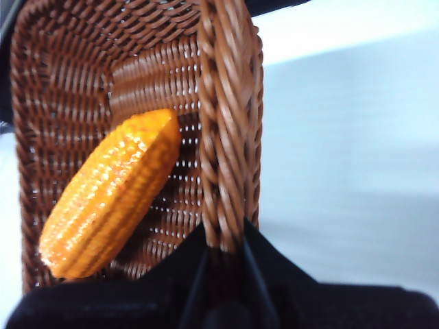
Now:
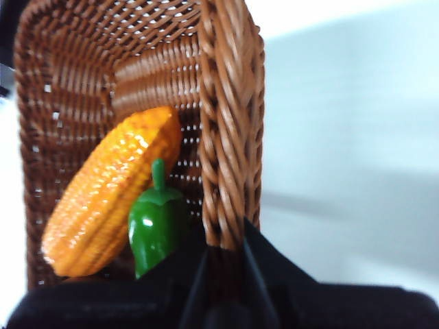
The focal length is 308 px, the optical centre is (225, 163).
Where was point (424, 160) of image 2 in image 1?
[336, 203]
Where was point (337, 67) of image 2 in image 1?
[274, 130]
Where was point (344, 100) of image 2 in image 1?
[279, 156]
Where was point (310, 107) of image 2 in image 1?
hidden
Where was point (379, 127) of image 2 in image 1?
[304, 177]
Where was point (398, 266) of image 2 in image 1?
hidden
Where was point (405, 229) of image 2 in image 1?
[324, 260]
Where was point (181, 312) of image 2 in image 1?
on the gripper
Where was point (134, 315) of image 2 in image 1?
on the gripper
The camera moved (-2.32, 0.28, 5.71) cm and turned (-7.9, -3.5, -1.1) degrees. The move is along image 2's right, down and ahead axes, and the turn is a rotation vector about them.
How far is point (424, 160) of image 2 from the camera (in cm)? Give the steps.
Same point in image 1: (336, 203)
Lens distortion: small
Corrected for the turn = (336, 203) rotated by (7.9, 3.5, 1.1) degrees = (356, 163)
Disparity in x = 356 - 424 = -68 px
Pixels from centre = 356 - 225 = 131 px
Depth = (focal length × move right - pixels from centre × move ahead) / disparity = (308 × (-2.32) - 131 × 5.71) / (-68) = (-714.56 - 748.01) / (-68) = -1462.57 / (-68) = 21.5 cm
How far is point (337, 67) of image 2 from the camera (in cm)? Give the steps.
Same point in image 1: (274, 130)
Lens distortion: small
Corrected for the turn = (274, 130) rotated by (7.9, 3.5, 1.1) degrees = (296, 87)
Disparity in x = 296 - 337 = -41 px
Pixels from centre = 296 - 225 = 71 px
Depth = (focal length × move right - pixels from centre × move ahead) / disparity = (308 × (-2.32) - 71 × 5.71) / (-41) = (-714.56 - 405.41) / (-41) = -1119.97 / (-41) = 27.3 cm
